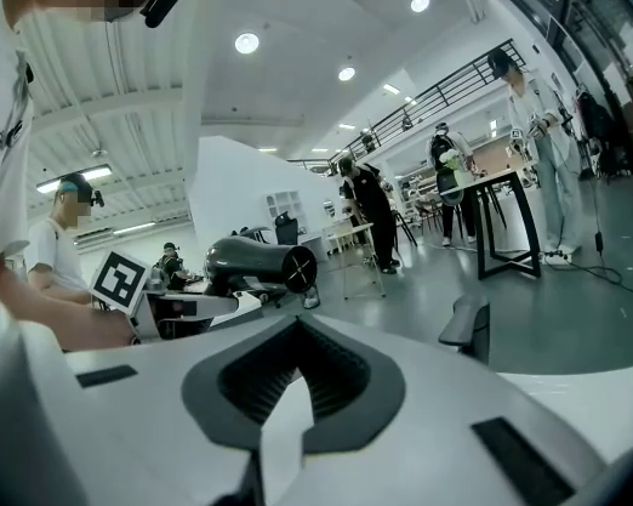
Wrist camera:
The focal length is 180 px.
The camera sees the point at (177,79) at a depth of 1.00m.
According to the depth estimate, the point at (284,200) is 3.96m from the camera.
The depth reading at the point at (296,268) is 0.19m.
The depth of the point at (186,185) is 2.62m.
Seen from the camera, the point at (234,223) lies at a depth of 3.14m.
